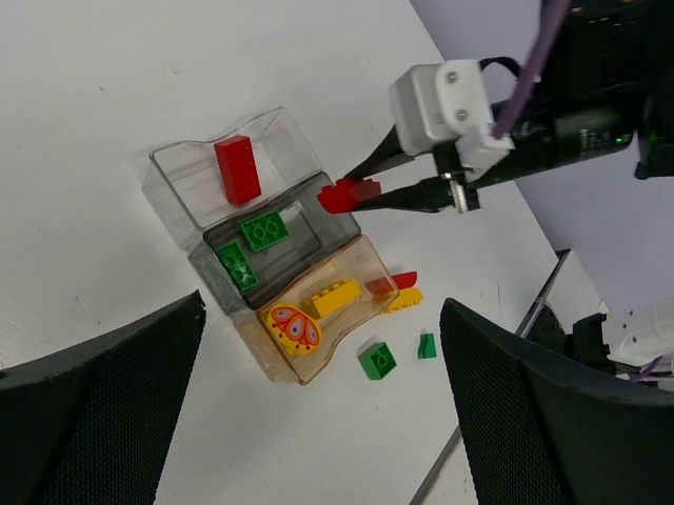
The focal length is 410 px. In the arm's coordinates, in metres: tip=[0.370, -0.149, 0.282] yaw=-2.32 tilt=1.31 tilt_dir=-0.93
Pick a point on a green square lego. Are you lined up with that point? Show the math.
Green square lego: at (377, 362)
Going straight down, the gripper lands at: (160, 367)
Gap right in the picture ≈ 0.231 m
Gap up in the picture ≈ 0.021 m
Picture right, in the arm's axes = (cos(yaw), sin(yaw)) = (cos(-2.32), sin(-2.32)) = (-0.681, -0.732)
Picture up, in the arm's axes = (-sin(yaw), cos(yaw)) = (0.732, -0.681)
Move = gap right × picture right + gap up × picture up = 0.231 × (-0.681, -0.732) + 0.021 × (0.732, -0.681) = (-0.142, -0.183) m
Goal = tip + move = (0.370, -0.149) + (-0.142, -0.183) = (0.228, -0.332) m
Distance to move = √((-0.142)² + (-0.183)²) = 0.232 m
Lined up (within 0.02 m)? 0.232 ≥ 0.02, so no
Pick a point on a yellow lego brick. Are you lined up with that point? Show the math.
Yellow lego brick: at (340, 294)
Going straight down, the gripper lands at: (160, 367)
Gap right in the picture ≈ 0.169 m
Gap up in the picture ≈ 0.088 m
Picture right, in the arm's axes = (cos(yaw), sin(yaw)) = (cos(-2.32), sin(-2.32)) = (-0.681, -0.732)
Picture up, in the arm's axes = (-sin(yaw), cos(yaw)) = (0.732, -0.681)
Move = gap right × picture right + gap up × picture up = 0.169 × (-0.681, -0.732) + 0.088 × (0.732, -0.681) = (-0.051, -0.184) m
Goal = tip + move = (0.370, -0.149) + (-0.051, -0.184) = (0.319, -0.333) m
Distance to move = √((-0.051)² + (-0.184)²) = 0.191 m
Lined up (within 0.02 m)? 0.191 ≥ 0.02, so no
